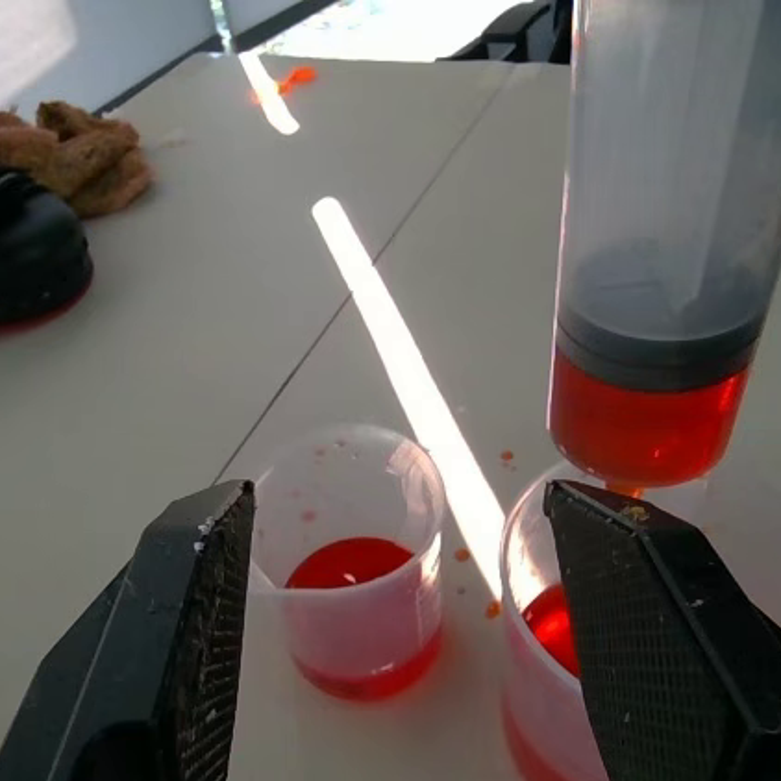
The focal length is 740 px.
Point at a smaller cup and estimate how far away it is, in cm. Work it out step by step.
Position in the image: (347, 495)
Endpoints: (343, 696), (352, 426)
Span in the image = sqrt((352 - 343)^2 + (696 - 426)^2) = 270 px
Actual span ≈ 10.8 cm
Distance from the camera = focal length * actual span / span in the image = 740 * 10.8 / 270 = 29.6 cm
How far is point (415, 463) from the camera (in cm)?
27.0
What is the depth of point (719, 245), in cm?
12.0
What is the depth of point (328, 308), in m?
0.483
